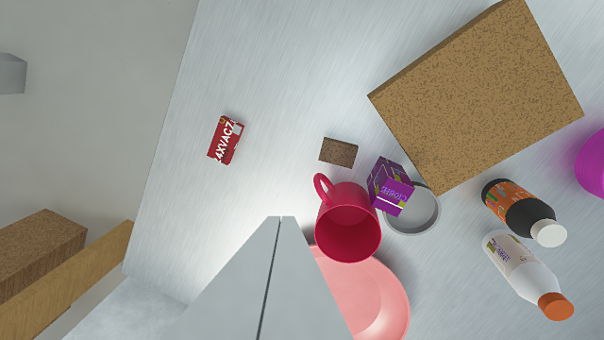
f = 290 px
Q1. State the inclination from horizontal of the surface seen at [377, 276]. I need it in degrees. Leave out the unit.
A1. 22

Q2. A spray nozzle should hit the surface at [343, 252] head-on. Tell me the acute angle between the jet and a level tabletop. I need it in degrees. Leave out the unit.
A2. 1

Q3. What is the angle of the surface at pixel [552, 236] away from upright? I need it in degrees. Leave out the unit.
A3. 90

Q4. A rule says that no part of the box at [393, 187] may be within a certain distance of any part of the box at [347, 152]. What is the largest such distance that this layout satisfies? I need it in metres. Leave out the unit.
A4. 0.031

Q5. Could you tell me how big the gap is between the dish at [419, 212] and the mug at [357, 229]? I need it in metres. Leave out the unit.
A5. 0.015

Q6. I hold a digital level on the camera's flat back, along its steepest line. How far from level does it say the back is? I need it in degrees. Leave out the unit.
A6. 20

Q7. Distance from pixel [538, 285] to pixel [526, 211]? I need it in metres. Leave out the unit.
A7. 0.092

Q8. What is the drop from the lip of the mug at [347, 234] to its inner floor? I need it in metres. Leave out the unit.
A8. 0.094

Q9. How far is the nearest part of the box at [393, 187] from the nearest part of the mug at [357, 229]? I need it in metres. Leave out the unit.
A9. 0.007

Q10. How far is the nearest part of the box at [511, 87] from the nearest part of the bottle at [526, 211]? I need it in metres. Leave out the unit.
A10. 0.053

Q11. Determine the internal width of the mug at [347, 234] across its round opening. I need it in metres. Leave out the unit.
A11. 0.087

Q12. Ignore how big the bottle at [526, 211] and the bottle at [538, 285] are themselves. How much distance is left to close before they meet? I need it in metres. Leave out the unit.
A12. 0.035

